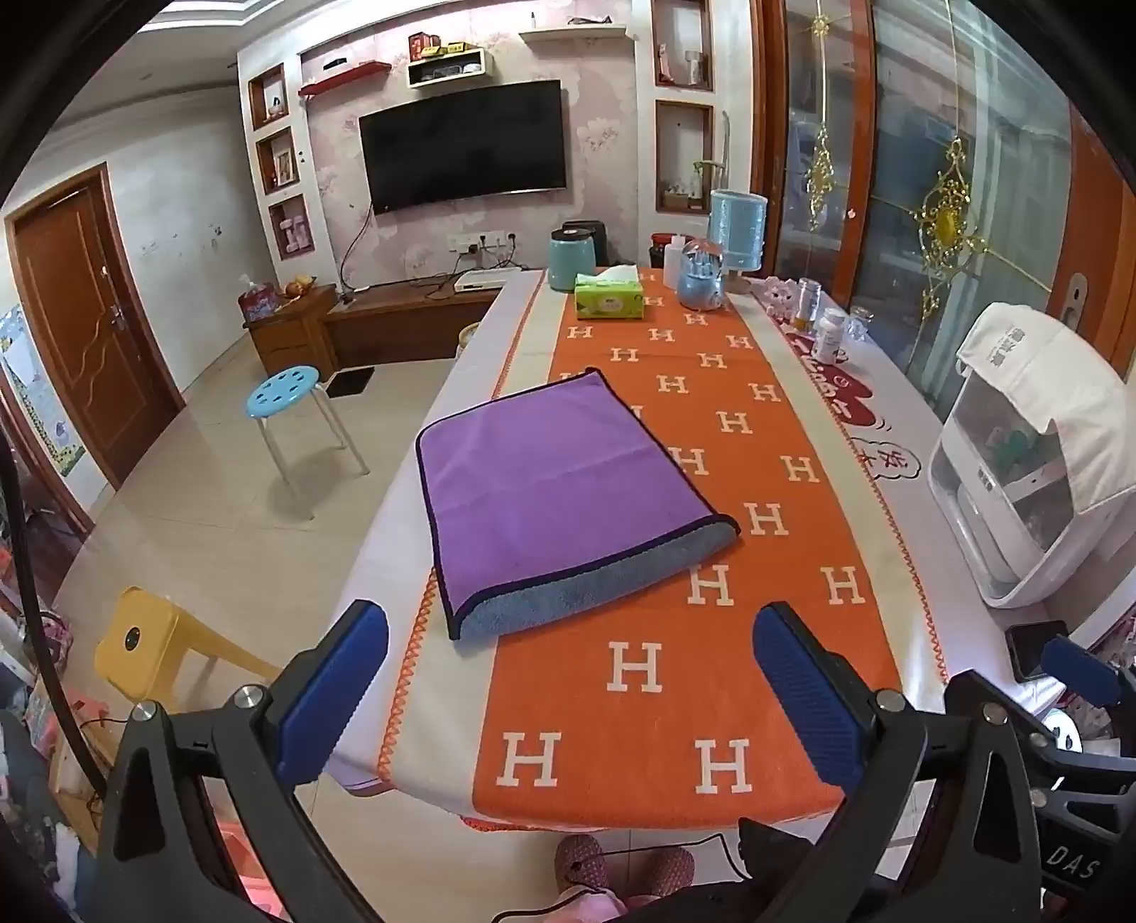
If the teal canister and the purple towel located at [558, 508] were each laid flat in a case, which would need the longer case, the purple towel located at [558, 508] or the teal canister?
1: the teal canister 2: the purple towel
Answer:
2
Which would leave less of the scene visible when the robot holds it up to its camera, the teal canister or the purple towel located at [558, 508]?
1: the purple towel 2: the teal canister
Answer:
1
